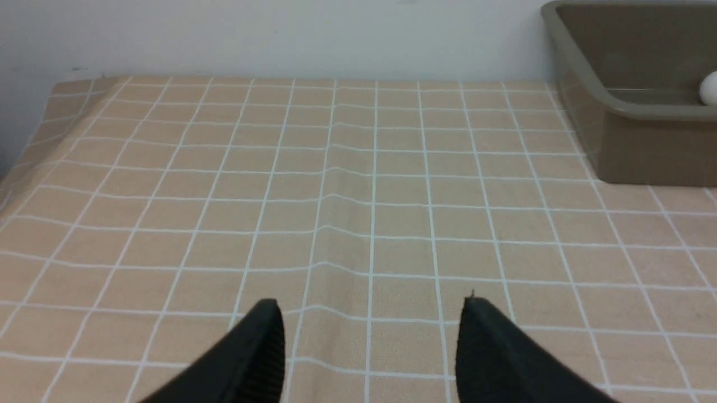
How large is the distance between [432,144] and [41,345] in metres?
0.352

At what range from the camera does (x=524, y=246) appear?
0.390 meters

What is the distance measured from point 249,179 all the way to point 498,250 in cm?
22.0

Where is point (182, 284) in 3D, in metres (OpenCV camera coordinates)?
(-0.126, 0.054, 0.357)

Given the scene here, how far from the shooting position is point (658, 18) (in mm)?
528

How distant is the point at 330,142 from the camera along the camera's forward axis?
489mm

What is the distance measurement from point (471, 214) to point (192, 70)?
0.379 meters

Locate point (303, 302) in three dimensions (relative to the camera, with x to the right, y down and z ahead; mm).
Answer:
(-39, 65, 345)

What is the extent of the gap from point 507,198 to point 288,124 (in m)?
0.228

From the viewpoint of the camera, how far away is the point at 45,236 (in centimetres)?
38.9

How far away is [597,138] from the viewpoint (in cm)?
42.1

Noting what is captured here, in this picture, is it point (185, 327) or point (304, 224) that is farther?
point (304, 224)

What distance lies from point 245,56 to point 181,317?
350mm

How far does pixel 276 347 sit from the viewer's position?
10.4 cm

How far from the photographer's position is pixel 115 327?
0.330 meters

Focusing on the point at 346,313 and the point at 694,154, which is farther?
the point at 694,154

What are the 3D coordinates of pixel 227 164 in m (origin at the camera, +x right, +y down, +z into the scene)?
(-0.122, -0.040, 0.461)

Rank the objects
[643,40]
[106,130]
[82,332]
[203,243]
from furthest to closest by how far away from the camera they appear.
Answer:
1. [643,40]
2. [106,130]
3. [203,243]
4. [82,332]

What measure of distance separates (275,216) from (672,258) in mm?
307

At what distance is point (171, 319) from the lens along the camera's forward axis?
0.335 meters

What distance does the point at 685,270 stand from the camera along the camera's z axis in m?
0.373

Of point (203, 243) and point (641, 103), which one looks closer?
point (203, 243)

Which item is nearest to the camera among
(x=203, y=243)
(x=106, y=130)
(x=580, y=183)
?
(x=203, y=243)
